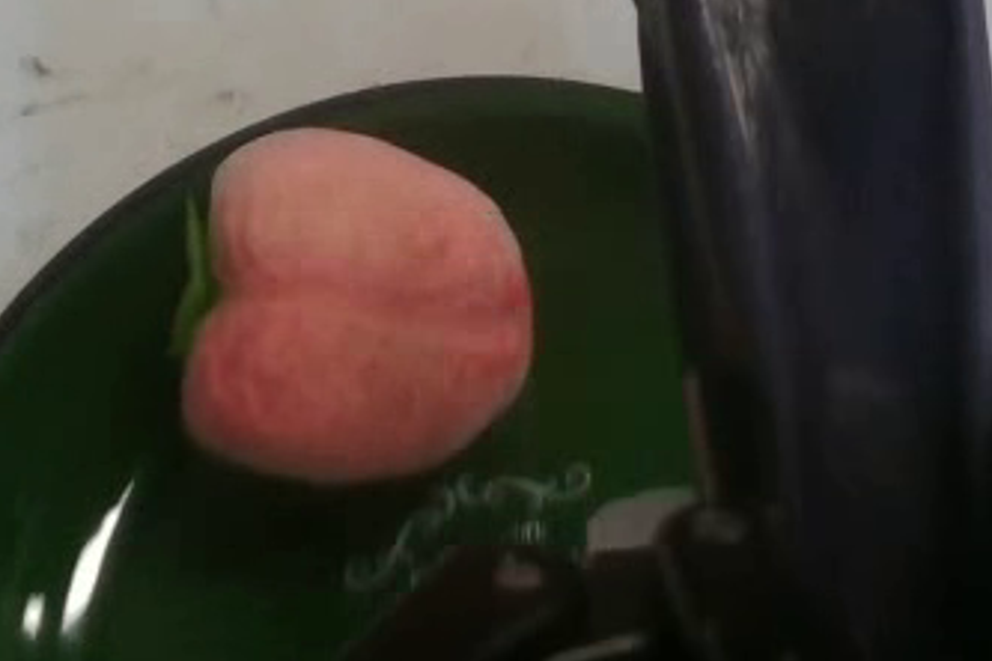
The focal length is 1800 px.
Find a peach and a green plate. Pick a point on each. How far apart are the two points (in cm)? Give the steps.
Peach: at (364, 343), depth ≈ 33.6 cm
Green plate: at (105, 602), depth ≈ 35.5 cm
Difference across the image ≈ 7.4 cm
Depth difference = 35.5 - 33.6 = 1.9 cm
Straight-line distance = √(difference across the image² + depth difference²) = √(7.4² + 1.9²) = 7.6 cm
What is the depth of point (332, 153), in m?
0.350
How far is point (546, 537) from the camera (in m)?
0.364
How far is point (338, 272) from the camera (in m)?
0.339
